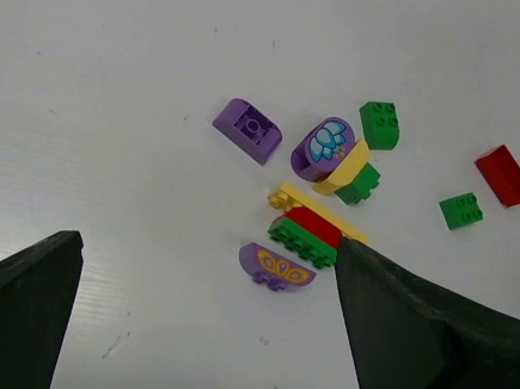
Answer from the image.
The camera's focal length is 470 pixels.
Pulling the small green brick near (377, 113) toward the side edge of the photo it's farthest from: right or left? left
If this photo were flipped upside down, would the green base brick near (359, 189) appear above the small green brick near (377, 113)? yes
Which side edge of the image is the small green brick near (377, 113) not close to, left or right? left
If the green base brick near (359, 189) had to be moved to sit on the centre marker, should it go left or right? left
